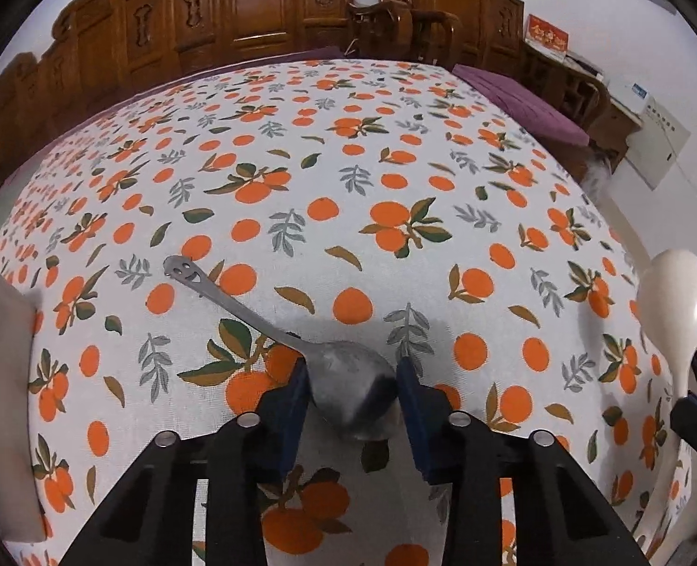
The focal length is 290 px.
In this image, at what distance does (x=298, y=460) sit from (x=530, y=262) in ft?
0.63

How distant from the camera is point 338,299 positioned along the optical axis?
0.497ft

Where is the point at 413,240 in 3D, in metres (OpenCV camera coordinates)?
(0.041, -0.027, 0.177)

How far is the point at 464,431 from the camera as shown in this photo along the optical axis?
0.223 feet

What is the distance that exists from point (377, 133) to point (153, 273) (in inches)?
8.84

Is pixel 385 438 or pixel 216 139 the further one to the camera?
pixel 216 139

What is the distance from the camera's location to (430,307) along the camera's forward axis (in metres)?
0.15

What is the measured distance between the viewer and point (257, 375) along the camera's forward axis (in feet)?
0.42

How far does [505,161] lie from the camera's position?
246 mm

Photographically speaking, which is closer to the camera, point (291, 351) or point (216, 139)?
point (291, 351)

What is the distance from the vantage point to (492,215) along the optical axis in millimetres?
196

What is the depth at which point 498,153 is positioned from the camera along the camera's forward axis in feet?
0.83

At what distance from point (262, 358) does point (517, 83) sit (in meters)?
1.41

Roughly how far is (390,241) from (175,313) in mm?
135

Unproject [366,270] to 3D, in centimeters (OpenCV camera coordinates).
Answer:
(1.0, -0.7, 16.2)

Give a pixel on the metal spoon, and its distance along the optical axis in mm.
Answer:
[350,385], 105 mm

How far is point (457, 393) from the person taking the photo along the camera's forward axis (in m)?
0.13

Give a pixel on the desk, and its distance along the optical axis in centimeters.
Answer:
(355,164), 21.7 centimeters
